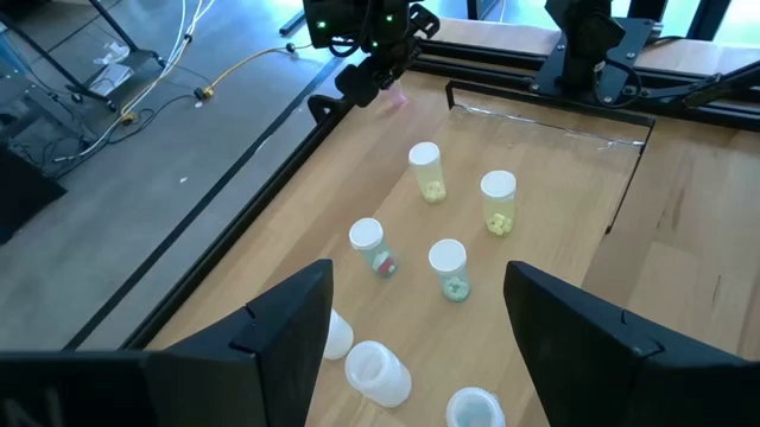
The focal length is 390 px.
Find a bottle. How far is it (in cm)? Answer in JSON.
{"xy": [500, 182], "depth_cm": 29.5}
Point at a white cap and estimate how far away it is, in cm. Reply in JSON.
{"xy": [365, 235], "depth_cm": 30.1}
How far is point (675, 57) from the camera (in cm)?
58.8
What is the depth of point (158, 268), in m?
1.810
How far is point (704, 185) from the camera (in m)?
0.466
